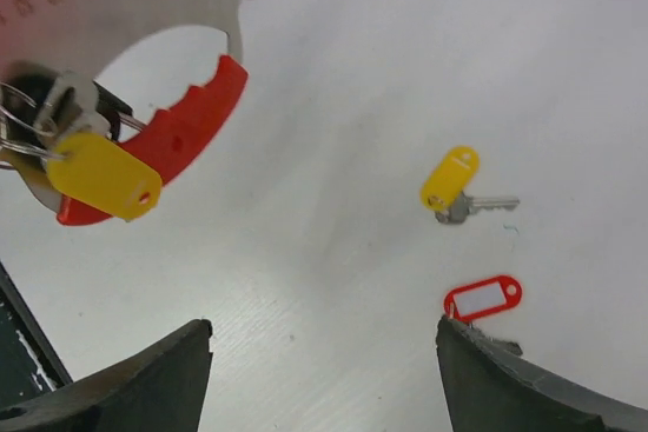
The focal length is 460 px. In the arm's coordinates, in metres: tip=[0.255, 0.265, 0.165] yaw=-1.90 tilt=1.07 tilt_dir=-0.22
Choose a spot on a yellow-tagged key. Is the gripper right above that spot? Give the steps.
Yellow-tagged key: at (96, 173)
Spot straight below the gripper: (372, 340)
Offset right in the picture ~ -0.069 m
Offset up in the picture ~ 0.047 m
Picture right, in the arm's axes = (cos(yaw), sin(yaw)) = (cos(-1.90), sin(-1.90)) = (-0.323, -0.946)
Picture up, in the arm's axes = (-sin(yaw), cos(yaw)) = (0.946, -0.323)
Move = offset right * picture right + offset up * picture up = -0.069 * (-0.323, -0.946) + 0.047 * (0.946, -0.323) = (0.067, 0.050) m
Target = tip + move = (0.255, 0.265) + (0.067, 0.050) = (0.322, 0.315) m
Distance to move = sqrt(0.067**2 + 0.050**2) = 0.084 m
Lined up (within 0.02 m)? 0.084 >= 0.02, so no
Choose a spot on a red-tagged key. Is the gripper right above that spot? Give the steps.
Red-tagged key: at (483, 298)
Spot straight below the gripper: (372, 340)
Offset right in the picture ~ 0.071 m
Offset up in the picture ~ 0.025 m
Picture right, in the arm's axes = (cos(yaw), sin(yaw)) = (cos(-1.90), sin(-1.90)) = (-0.323, -0.946)
Picture up, in the arm's axes = (-sin(yaw), cos(yaw)) = (0.946, -0.323)
Move = offset right * picture right + offset up * picture up = 0.071 * (-0.323, -0.946) + 0.025 * (0.946, -0.323) = (0.001, -0.075) m
Target = tip + move = (0.255, 0.265) + (0.001, -0.075) = (0.256, 0.190) m
Distance to move = sqrt(0.001**2 + (-0.075)**2) = 0.075 m
Lined up (within 0.02 m)? 0.075 >= 0.02, so no
